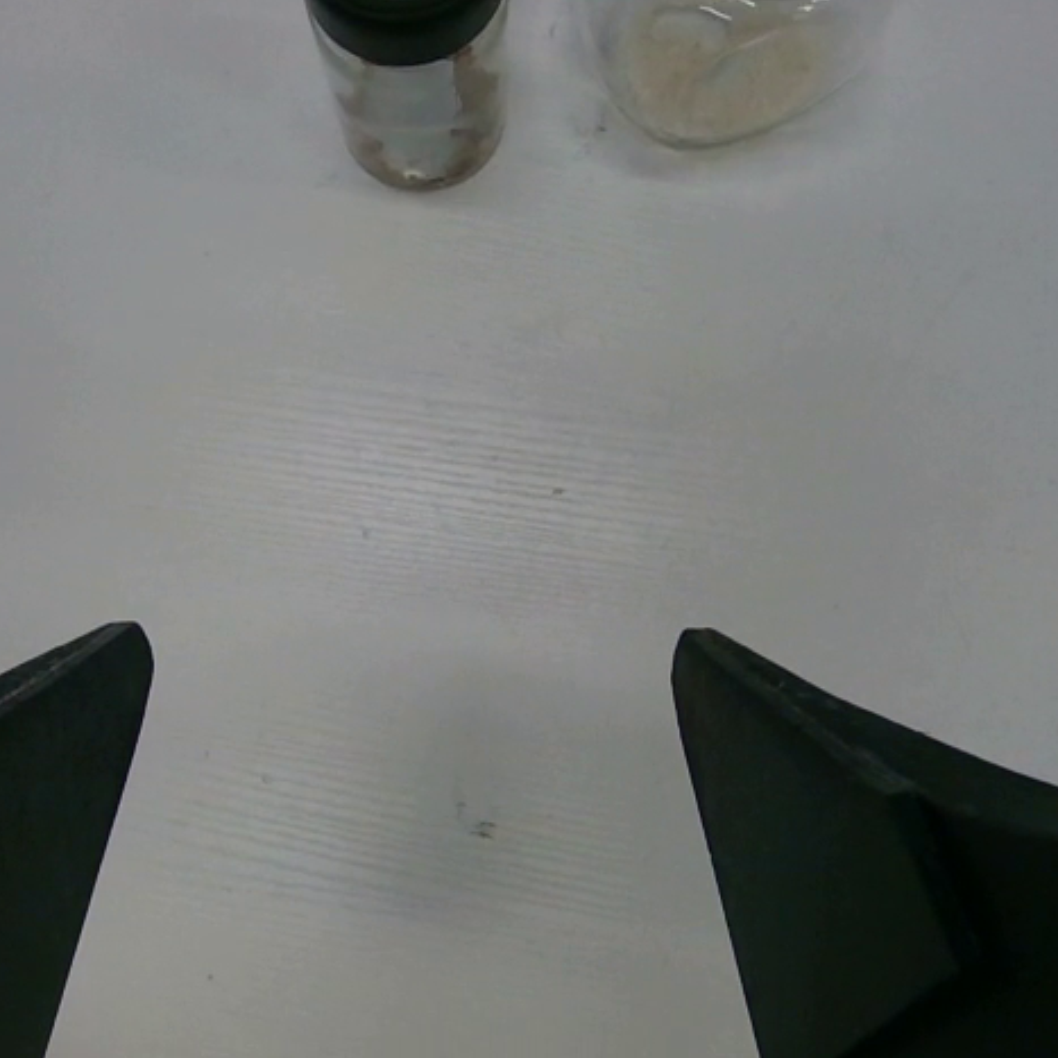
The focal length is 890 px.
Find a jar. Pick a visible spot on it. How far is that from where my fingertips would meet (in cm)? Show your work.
Where the fingertips would meet: at (410, 644), depth ≈ 14.9 cm
Jar: at (411, 50), depth ≈ 25.4 cm
Forward = object depth - fingertip depth = 25.4 - 14.9 = 10.5 cm
Right of the fingertips ≈ -0.4 cm
Down from the fingertips ≈ -15.9 cm
Straight-line distance = √(forward² + right² + down²) = √(10.5² + (-0.4)² + (-15.9)²) = 19.1 cm
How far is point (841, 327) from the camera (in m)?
0.336
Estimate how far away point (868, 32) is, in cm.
34.2
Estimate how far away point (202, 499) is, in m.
0.342
